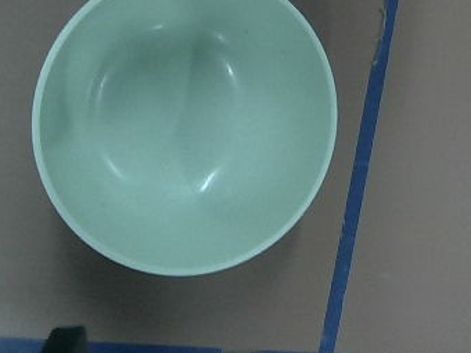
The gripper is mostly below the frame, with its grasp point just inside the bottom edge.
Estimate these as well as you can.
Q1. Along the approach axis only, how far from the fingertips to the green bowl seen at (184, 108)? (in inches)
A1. 7.1 inches

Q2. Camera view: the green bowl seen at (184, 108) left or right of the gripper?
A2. Left

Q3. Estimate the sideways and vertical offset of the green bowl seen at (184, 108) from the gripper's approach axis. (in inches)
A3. 1.5 inches to the left, 1.4 inches up

